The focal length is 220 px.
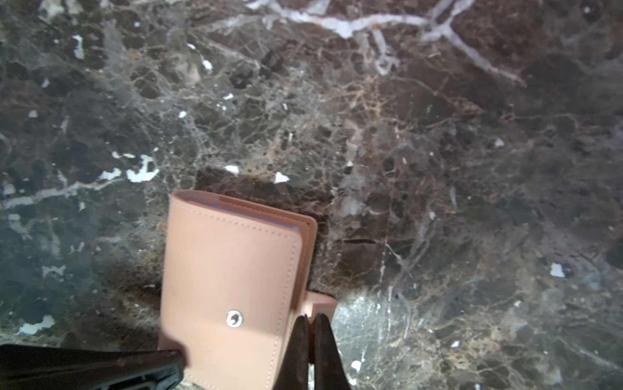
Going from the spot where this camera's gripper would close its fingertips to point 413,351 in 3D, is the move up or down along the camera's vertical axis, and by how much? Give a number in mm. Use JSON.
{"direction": "down", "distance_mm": 30}

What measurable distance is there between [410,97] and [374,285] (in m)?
0.095

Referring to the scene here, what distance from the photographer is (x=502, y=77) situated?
0.104 metres

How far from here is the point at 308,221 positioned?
0.120 metres

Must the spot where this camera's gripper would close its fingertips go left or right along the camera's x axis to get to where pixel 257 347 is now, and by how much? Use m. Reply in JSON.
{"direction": "left", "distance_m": 0.027}

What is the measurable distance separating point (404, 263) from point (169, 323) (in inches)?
5.30

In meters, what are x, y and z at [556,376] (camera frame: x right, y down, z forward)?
(0.133, 0.088, 0.117)

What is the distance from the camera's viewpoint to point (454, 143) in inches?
4.33

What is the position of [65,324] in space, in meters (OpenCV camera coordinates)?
(-0.168, 0.079, 0.150)

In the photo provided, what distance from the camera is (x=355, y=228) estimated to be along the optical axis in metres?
0.120

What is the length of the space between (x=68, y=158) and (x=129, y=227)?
0.055 metres

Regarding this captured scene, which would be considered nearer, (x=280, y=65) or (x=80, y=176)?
(x=280, y=65)

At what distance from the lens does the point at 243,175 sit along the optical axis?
12.4 centimetres

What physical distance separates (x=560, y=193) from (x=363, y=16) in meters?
0.127

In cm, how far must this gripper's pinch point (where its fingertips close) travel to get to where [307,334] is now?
1.5

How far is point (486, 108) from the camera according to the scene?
10.7 cm

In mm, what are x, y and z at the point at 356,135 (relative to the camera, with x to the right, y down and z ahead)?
(25, -32, 115)

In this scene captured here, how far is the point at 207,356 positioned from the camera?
0.397 ft

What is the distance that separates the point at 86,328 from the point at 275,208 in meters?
0.157

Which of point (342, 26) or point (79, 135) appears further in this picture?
point (79, 135)

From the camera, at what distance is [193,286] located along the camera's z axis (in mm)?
114

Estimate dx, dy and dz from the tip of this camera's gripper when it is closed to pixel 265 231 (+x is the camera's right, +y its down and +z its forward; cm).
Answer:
(-2.1, -3.7, 0.8)

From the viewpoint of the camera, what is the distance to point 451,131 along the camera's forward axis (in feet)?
0.359

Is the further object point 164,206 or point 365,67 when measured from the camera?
point 164,206

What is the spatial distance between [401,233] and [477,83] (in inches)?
3.06
